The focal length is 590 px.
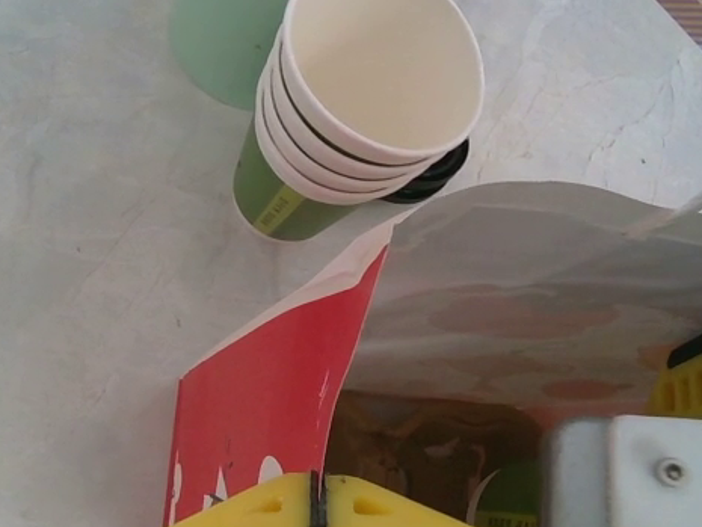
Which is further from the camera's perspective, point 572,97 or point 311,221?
point 572,97

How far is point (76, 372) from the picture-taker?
0.991ft

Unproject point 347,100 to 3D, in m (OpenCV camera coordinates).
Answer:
(-0.001, -0.062, 0.227)

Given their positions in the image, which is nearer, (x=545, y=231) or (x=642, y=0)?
(x=545, y=231)

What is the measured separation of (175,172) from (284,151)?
12.6 cm

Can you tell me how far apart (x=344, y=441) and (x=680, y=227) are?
0.23m

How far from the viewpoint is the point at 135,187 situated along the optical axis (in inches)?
13.46

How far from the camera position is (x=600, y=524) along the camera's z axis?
0.392ft

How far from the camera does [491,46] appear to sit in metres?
0.49

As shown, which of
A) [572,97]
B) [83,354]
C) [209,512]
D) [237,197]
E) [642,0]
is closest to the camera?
[209,512]

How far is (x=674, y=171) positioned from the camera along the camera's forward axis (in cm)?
53.3

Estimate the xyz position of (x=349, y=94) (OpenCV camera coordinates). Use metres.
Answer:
(-0.001, -0.064, 0.229)

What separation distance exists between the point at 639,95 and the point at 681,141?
0.06 m

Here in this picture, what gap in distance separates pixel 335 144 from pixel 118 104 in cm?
18.6

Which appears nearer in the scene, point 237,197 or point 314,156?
point 314,156

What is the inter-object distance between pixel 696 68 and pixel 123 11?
1.705ft

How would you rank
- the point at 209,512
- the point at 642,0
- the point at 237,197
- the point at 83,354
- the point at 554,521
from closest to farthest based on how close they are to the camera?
the point at 209,512 < the point at 554,521 < the point at 83,354 < the point at 237,197 < the point at 642,0

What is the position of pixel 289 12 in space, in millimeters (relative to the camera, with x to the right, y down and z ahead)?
(-23, -94, 224)

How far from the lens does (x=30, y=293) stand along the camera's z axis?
0.30m

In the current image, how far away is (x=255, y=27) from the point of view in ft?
1.03

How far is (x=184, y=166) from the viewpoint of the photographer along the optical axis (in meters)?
0.36

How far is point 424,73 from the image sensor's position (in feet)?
0.84

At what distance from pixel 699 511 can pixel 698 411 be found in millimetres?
82
